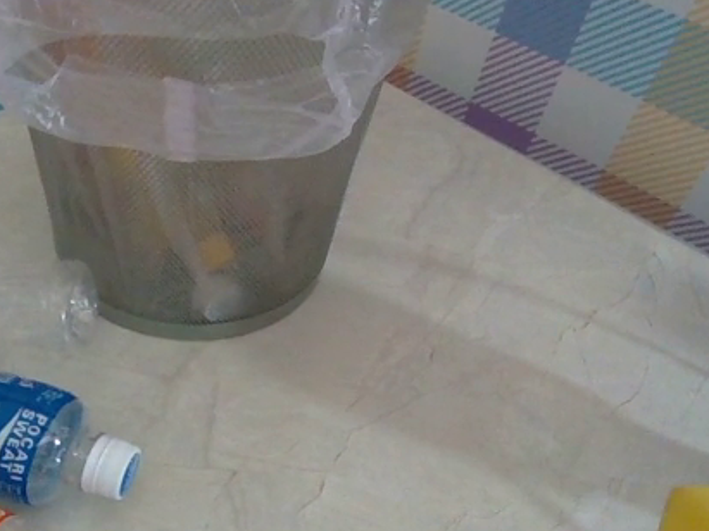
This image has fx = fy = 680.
Prompt: Pick the farther one: the spot at pixel (635,12) or the spot at pixel (142,140).
Response: spot at pixel (635,12)

Prompt: Calculate the distance from the blue-labelled bottle @ (21,440) to the spot at pixel (464,16). I need it in mm.
Response: 659

Prompt: What is the distance between the spot at pixel (578,81) and the table @ (497,423), measured point to point, in mm?
Response: 434

Prompt: The blue-labelled bottle @ (21,440) — depth, in mm?
Response: 332

Prompt: So is the table @ (497,423) further from the camera than 200 millimeters, would you say?
Response: yes

